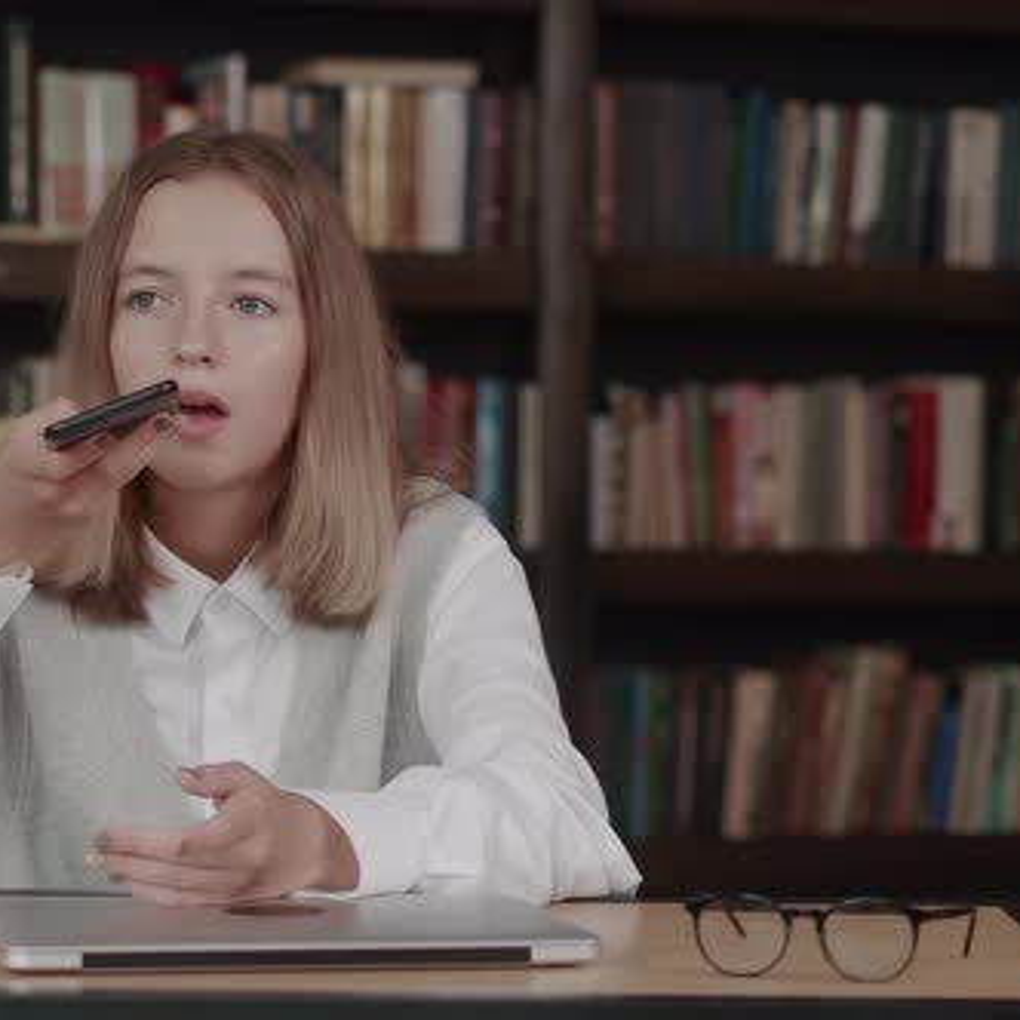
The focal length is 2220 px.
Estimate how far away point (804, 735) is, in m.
2.834
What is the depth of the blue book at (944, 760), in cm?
288.5
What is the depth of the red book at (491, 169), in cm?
272.9
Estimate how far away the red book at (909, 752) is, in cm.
287.3
